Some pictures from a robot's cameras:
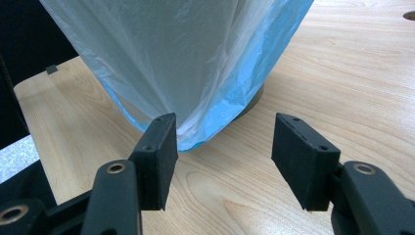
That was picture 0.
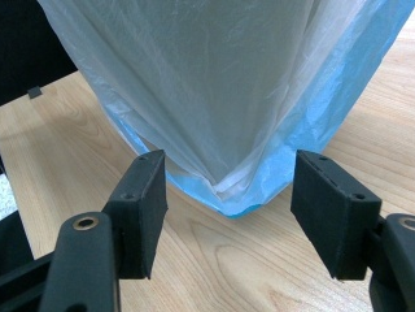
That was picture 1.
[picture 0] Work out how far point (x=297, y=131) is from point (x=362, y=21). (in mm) ~382 mm
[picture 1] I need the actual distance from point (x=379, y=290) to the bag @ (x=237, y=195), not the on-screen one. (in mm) roughly 116 mm
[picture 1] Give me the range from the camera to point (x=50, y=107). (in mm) 421 mm.
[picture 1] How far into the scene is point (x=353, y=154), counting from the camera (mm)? Around 215 mm.
